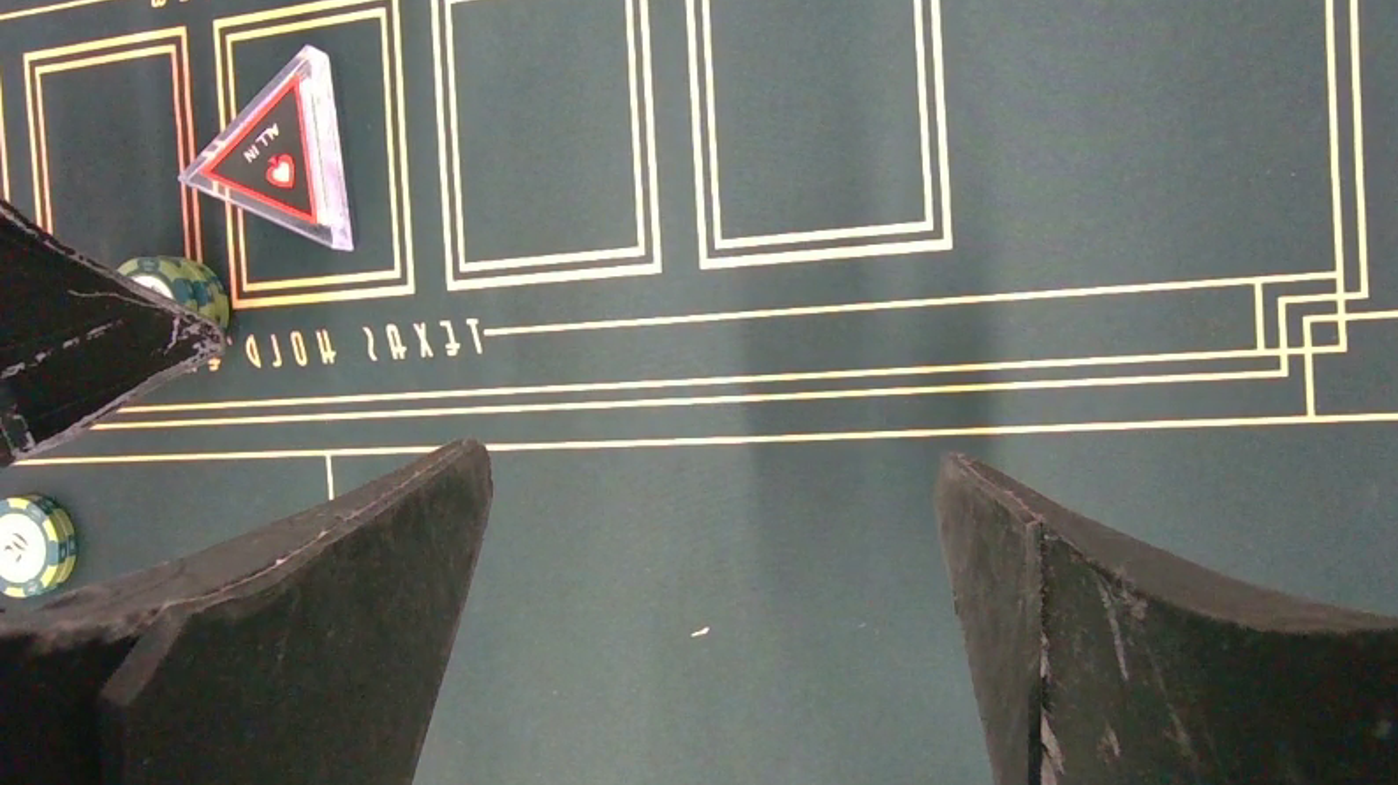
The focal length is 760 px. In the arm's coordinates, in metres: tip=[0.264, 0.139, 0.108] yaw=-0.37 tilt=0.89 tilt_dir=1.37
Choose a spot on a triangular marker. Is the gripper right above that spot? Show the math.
Triangular marker: at (266, 164)
Where the gripper would land: (783, 426)
Offset right in the image ≈ -0.182 m
Offset up in the image ≈ 0.091 m
Image right, in the arm's axes = (cos(yaw), sin(yaw)) = (cos(-0.37), sin(-0.37)) = (0.932, -0.362)
Image up, in the arm's axes = (-sin(yaw), cos(yaw)) = (0.362, 0.932)
Move = offset right × image right + offset up × image up = -0.182 × (0.932, -0.362) + 0.091 × (0.362, 0.932) = (-0.137, 0.151) m
Goal = tip + move = (0.264, 0.139) + (-0.137, 0.151) = (0.127, 0.290) m
Distance to move = √((-0.137)² + 0.151²) = 0.204 m
Lined up (within 0.02 m)? 0.204 ≥ 0.02, so no
